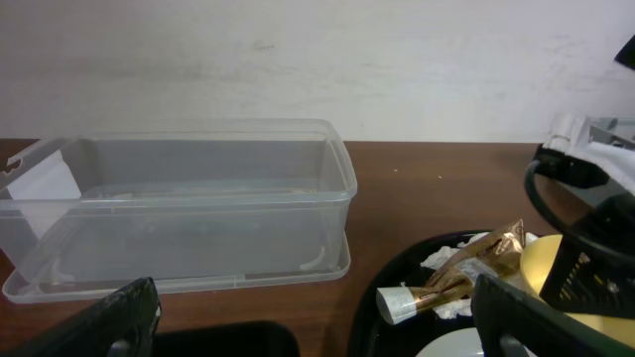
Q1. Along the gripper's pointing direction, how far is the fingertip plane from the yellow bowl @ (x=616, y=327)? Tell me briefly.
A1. Estimated 86 mm.

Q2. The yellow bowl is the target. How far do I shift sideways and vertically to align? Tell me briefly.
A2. Move the gripper 210 mm right and 120 mm down.

